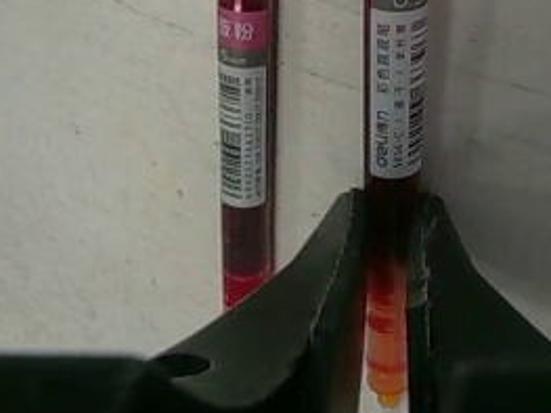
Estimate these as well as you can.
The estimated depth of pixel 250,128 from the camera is 6.0 inches.
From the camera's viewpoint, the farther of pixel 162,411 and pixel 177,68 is pixel 177,68.
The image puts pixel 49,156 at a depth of 8.2 inches.
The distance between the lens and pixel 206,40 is 6.3 inches.
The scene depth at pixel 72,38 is 7.2 inches.
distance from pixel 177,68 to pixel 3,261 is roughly 3.9 inches
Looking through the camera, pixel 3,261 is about 9.5 inches away.
